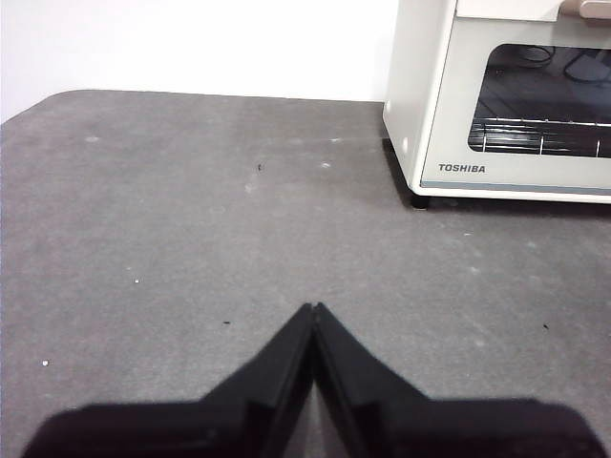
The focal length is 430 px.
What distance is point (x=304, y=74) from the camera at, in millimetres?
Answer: 684 millimetres
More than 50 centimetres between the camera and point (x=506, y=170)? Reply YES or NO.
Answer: NO
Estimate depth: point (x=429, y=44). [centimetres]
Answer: 35 centimetres
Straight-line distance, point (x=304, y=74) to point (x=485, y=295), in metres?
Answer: 0.49 metres
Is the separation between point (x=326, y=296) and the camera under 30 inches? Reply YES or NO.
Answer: YES
